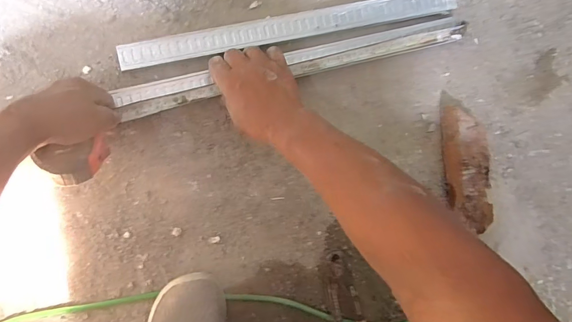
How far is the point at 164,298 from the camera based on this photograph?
0.466 metres

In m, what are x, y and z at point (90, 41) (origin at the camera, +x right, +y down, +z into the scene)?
(-0.260, -0.159, 0.462)

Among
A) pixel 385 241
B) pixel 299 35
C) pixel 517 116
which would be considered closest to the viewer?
pixel 385 241

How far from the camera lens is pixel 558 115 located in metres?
0.673

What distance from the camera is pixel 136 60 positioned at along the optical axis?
0.459 metres

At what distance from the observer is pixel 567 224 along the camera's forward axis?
2.232ft

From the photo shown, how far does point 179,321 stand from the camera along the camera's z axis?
462 mm

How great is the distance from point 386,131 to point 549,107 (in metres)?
0.293

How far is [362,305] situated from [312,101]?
0.294 m

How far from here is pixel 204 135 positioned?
50.7 centimetres

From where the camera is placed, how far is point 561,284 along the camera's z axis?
2.190 feet

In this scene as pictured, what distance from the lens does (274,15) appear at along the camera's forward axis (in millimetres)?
525

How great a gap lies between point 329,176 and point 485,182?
32.2cm

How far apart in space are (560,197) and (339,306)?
0.399 metres

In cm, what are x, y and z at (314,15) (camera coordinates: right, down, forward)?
(3.7, -20.4, 52.4)

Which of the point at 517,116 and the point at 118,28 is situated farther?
the point at 517,116

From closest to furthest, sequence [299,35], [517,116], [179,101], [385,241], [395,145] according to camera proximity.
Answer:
[385,241] → [179,101] → [299,35] → [395,145] → [517,116]

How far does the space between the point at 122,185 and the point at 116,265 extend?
0.106m

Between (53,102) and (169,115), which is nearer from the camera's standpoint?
(53,102)

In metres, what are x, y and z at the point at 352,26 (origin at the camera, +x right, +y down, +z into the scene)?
(0.092, -0.192, 0.542)

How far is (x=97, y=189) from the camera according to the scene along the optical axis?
0.474 meters

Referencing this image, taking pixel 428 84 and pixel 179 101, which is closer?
pixel 179 101

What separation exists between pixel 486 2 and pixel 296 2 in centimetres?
31.1
